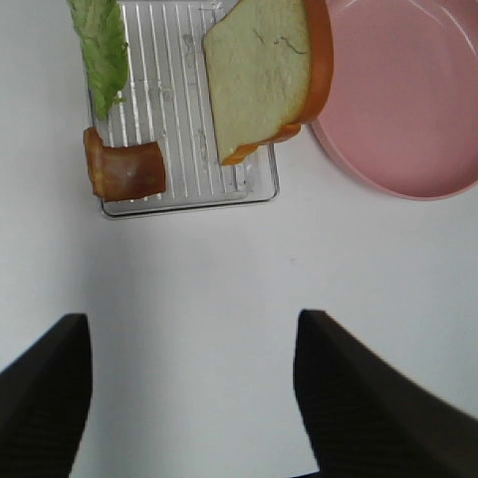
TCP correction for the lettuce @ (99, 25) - 2 inches to the left; 3 inches up.
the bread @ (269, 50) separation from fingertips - 10 inches.
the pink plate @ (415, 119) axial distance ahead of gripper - 14 inches.
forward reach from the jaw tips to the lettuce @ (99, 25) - 11 inches.
